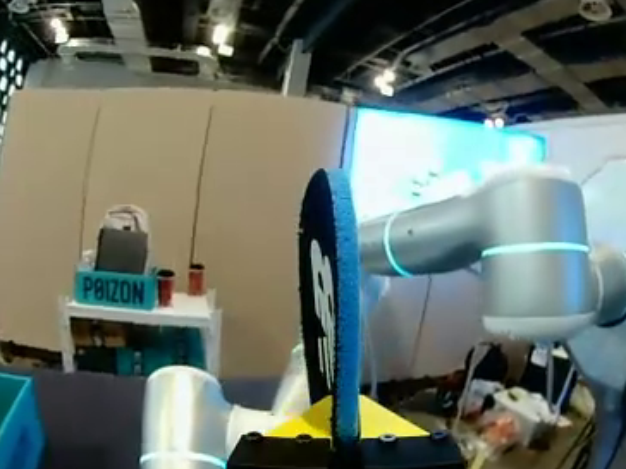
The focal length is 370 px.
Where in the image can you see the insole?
(329, 286)

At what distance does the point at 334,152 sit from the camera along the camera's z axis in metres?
2.069

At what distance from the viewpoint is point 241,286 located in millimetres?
2052

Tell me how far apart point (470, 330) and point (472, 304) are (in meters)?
0.219

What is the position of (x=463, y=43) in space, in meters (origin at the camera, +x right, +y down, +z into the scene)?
(2.639, -3.554, 5.586)

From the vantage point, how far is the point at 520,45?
5.082 metres

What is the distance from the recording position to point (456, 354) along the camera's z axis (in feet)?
8.553

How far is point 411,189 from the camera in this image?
6.044ft

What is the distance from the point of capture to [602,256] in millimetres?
355

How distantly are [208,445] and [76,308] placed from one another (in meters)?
1.433

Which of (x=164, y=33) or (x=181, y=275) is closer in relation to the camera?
(x=181, y=275)

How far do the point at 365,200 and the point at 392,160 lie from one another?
0.850 ft

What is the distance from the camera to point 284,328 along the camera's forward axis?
2.115 meters

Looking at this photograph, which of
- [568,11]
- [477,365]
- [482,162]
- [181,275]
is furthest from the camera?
[568,11]

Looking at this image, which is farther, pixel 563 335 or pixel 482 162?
pixel 482 162

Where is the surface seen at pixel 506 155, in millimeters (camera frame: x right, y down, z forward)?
(985, -426, 1659)

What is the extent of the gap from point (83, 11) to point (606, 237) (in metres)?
8.609

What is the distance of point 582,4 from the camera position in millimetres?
3514
